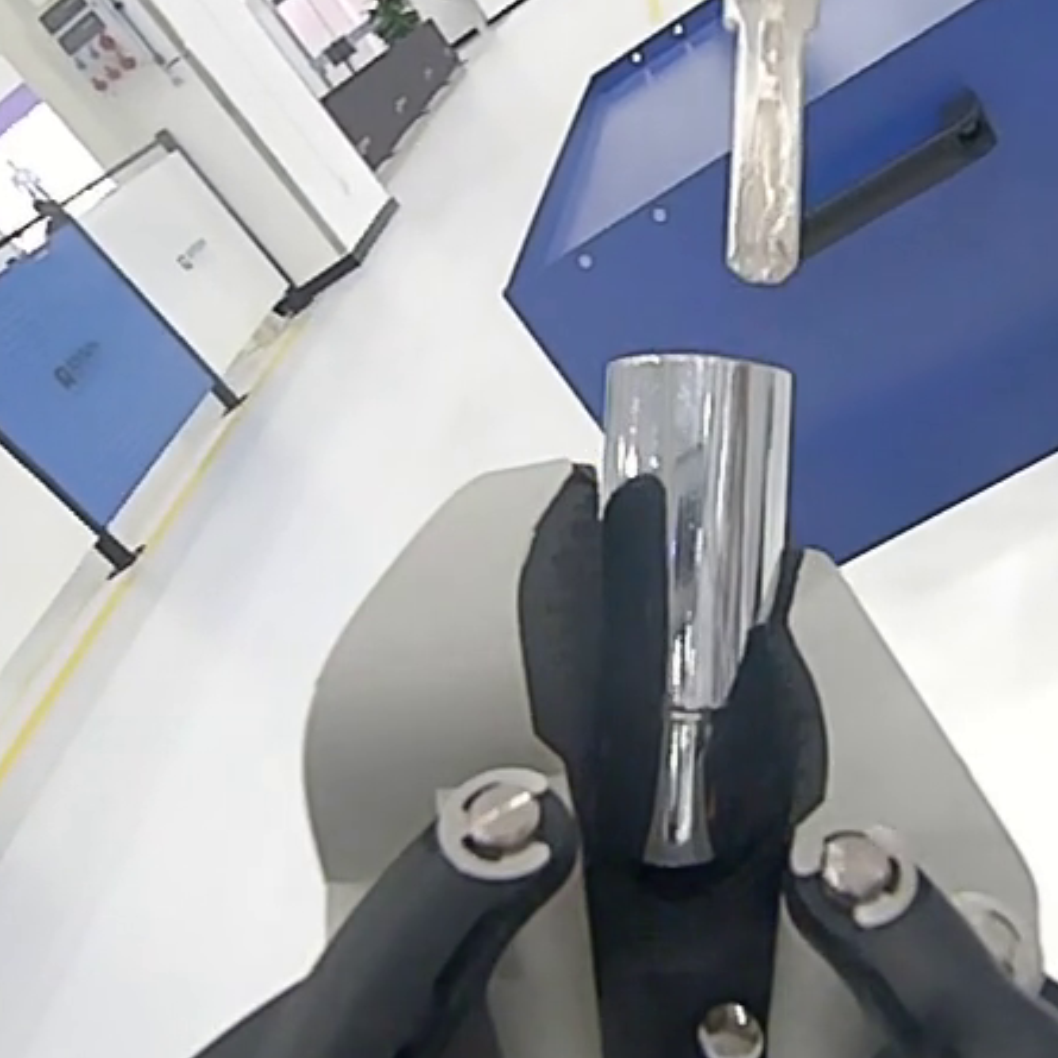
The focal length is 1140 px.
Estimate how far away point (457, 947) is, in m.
0.076
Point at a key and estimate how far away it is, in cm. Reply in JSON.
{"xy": [764, 117], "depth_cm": 12.7}
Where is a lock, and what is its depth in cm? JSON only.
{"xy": [688, 545], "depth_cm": 10.9}
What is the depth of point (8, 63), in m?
5.201
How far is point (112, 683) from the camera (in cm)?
331.5
